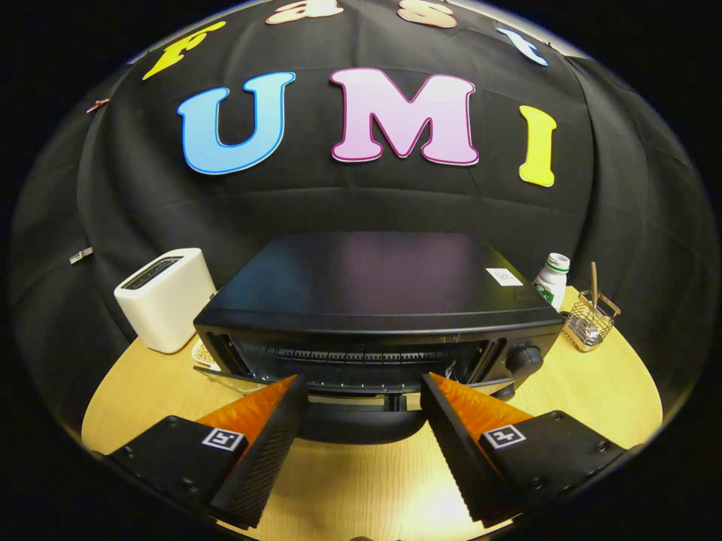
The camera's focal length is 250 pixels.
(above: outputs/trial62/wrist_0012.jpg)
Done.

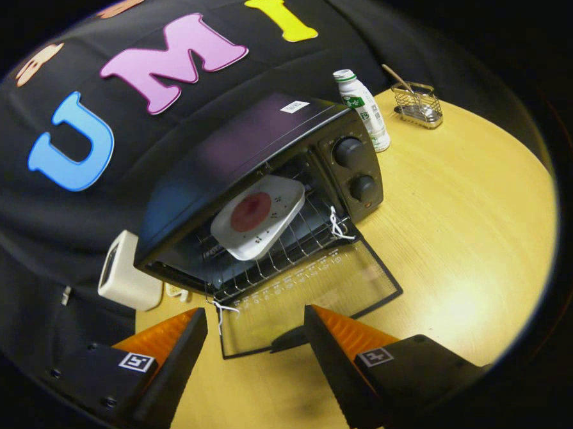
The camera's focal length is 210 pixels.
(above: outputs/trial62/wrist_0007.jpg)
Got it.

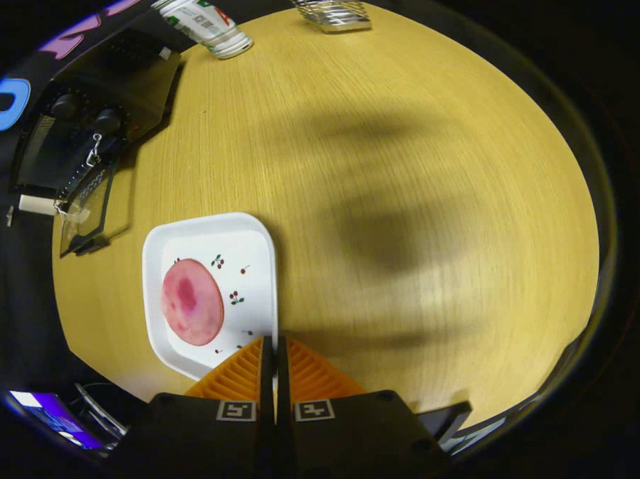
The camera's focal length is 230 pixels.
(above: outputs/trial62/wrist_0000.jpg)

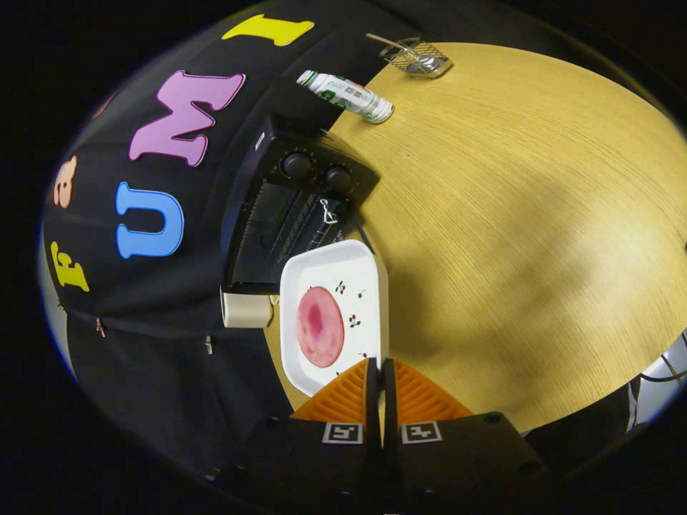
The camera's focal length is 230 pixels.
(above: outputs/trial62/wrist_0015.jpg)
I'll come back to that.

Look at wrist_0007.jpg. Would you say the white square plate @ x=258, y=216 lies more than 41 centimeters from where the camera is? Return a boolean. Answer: False
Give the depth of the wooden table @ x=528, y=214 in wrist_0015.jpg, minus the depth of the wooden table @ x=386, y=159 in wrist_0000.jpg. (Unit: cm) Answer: 3.0
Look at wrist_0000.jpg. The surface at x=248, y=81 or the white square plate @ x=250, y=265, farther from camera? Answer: surface at x=248, y=81
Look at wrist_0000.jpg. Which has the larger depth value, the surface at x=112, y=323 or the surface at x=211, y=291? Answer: surface at x=112, y=323
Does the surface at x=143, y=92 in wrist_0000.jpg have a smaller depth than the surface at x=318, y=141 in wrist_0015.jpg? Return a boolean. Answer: True
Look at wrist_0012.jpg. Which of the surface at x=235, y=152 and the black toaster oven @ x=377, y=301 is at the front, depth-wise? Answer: black toaster oven @ x=377, y=301
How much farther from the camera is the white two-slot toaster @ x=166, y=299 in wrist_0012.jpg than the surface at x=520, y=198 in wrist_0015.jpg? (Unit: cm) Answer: 14.7
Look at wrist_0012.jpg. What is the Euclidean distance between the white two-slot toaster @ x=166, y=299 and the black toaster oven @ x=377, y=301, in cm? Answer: 38.8
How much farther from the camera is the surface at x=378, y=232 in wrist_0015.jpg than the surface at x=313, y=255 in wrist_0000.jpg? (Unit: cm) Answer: 20.2
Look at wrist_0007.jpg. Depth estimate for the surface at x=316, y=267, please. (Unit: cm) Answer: 31.2
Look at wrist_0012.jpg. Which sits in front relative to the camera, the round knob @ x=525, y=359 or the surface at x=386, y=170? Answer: round knob @ x=525, y=359
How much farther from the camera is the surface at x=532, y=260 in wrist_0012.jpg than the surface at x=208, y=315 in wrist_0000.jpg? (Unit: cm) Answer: 50.0
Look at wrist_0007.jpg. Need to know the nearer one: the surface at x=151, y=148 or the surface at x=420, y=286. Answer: surface at x=420, y=286
